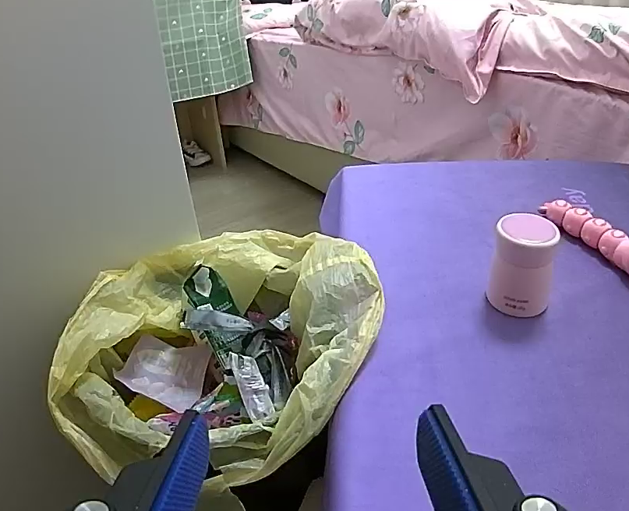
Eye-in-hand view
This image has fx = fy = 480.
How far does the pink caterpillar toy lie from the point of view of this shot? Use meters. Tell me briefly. Approximately 0.396 meters.
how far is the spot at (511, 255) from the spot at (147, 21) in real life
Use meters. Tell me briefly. About 0.332 meters apart.
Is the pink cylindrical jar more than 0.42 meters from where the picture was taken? no
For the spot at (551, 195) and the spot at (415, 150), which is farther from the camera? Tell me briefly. It would be the spot at (415, 150).
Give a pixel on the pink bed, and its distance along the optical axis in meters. (510, 73), 0.824 meters
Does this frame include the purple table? yes
